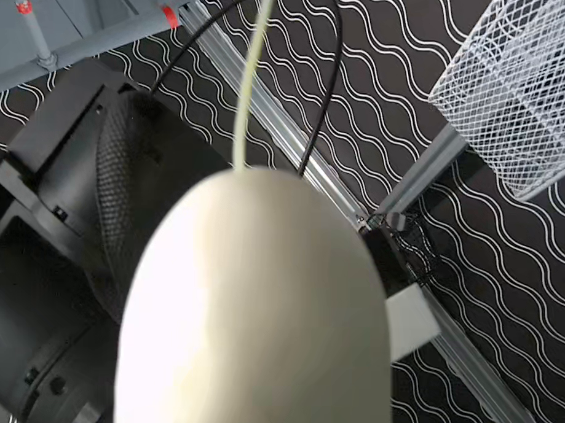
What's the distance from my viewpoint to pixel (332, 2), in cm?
57.5cm.

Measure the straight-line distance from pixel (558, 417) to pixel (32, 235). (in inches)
27.6in.

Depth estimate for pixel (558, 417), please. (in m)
0.578m.

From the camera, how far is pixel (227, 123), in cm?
79.0cm.

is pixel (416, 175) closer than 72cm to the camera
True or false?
True.

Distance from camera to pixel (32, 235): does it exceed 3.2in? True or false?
True.

